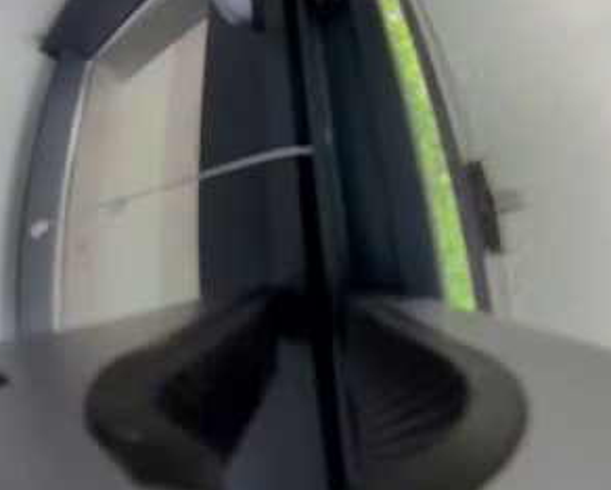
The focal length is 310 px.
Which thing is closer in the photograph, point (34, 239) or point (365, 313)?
point (365, 313)

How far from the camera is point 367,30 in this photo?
0.11 m

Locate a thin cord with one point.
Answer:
(283, 156)

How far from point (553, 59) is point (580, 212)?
0.605 ft

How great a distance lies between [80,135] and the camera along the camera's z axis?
58.5cm

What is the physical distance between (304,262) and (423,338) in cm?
5.9

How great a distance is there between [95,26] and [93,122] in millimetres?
222

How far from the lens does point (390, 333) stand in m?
0.09

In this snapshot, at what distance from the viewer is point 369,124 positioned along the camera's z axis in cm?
11.8

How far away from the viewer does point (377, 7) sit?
0.11 metres

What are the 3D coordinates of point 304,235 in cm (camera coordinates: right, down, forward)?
(0.0, -0.4, 12.7)

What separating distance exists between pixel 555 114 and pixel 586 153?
0.06 meters

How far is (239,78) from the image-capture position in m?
0.16

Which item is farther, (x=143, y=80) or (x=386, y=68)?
(x=143, y=80)

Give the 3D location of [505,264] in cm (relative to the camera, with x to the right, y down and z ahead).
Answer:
(23.5, 3.6, 35.2)

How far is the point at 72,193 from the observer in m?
0.58

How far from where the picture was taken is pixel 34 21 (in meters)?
0.45
